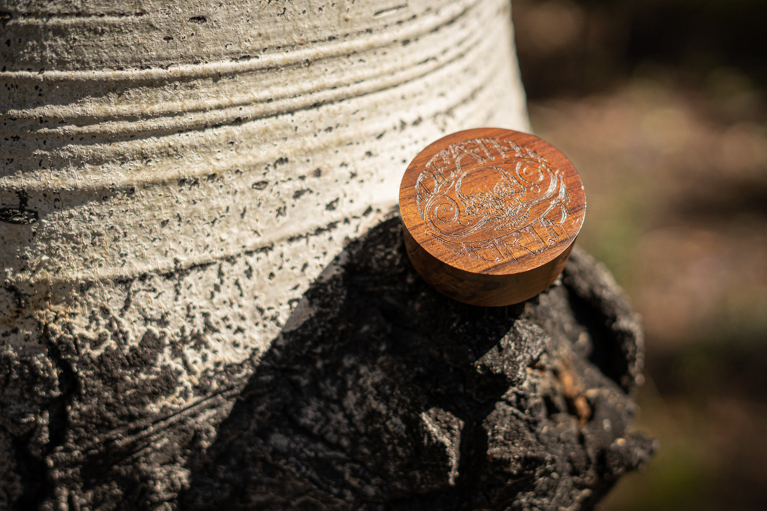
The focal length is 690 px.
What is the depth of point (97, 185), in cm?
22.8
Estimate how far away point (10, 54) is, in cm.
21.9
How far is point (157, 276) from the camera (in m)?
0.237
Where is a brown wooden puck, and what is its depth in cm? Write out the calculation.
Pixel: (490, 214)
Edge pixels: (404, 226), (585, 202)
Apparent size = √((585 − 404)² + (226 − 202)²) = 183 px
Actual size ≈ 6.2 cm
Depth = focal length × actual size / apparent size = 690 × 6.2 / 183 = 23.4 cm
